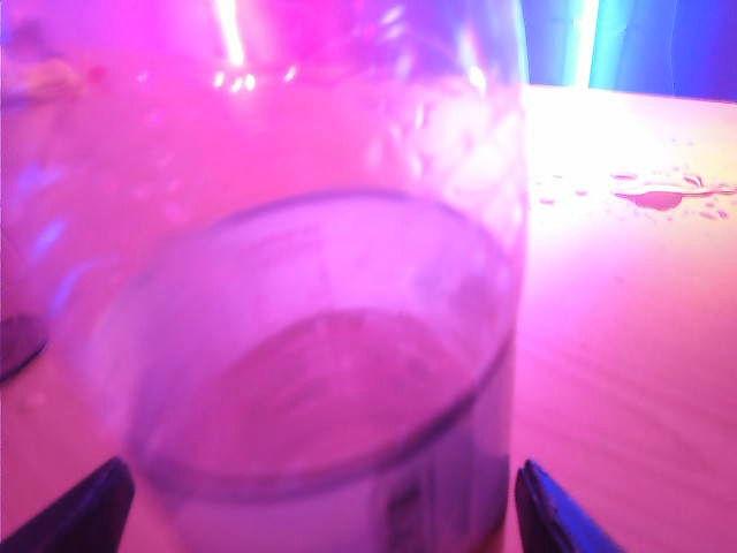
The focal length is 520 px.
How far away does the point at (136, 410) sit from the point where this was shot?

23.4 cm

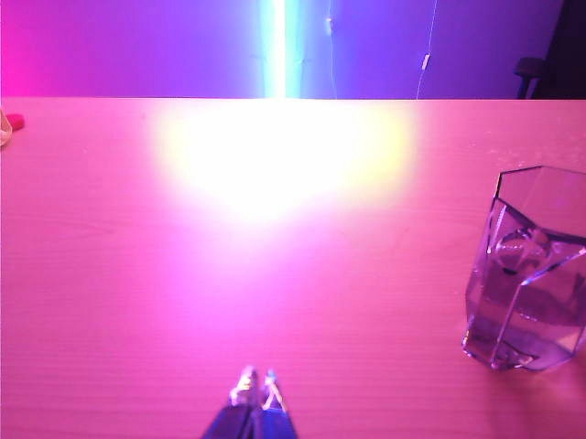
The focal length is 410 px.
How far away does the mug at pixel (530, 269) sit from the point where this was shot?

19.1 cm

